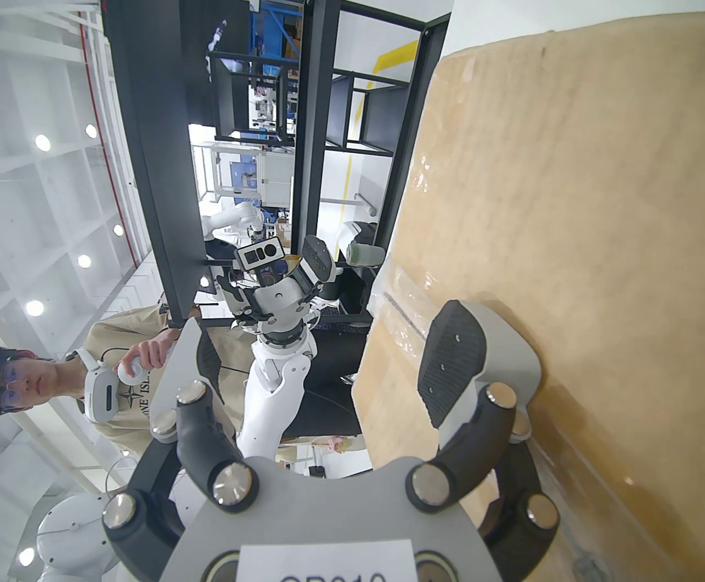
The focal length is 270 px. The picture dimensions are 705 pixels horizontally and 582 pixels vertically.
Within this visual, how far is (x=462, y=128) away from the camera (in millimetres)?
104

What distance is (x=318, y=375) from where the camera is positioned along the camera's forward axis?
836 millimetres

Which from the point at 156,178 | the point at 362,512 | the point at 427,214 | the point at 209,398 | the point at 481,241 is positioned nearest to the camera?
the point at 362,512

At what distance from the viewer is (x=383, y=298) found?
0.173 metres

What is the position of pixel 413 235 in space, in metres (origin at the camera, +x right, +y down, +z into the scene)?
(0.033, -0.027, 0.140)

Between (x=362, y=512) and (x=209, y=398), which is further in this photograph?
(x=209, y=398)

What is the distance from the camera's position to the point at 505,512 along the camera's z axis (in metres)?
0.063

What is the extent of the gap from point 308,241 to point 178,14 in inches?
29.72

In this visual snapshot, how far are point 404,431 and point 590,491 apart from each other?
0.098m

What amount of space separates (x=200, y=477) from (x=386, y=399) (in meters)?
0.140

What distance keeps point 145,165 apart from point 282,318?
16.68 inches

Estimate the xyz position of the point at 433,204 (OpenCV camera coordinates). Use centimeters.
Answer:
(3.9, -3.9, 12.4)

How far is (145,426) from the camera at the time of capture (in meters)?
0.716

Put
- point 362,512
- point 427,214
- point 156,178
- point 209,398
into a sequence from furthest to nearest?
point 156,178, point 427,214, point 209,398, point 362,512

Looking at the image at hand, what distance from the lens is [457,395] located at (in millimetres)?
78

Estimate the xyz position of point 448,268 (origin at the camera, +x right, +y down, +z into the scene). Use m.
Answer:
(0.042, -0.008, 0.115)

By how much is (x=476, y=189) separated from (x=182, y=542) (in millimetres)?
128

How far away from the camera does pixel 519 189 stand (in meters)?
0.084

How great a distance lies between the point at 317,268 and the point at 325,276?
0.014 metres

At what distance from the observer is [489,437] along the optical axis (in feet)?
0.208

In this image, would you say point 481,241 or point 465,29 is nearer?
point 481,241

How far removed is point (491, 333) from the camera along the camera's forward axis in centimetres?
7.9

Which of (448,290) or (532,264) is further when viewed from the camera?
(448,290)
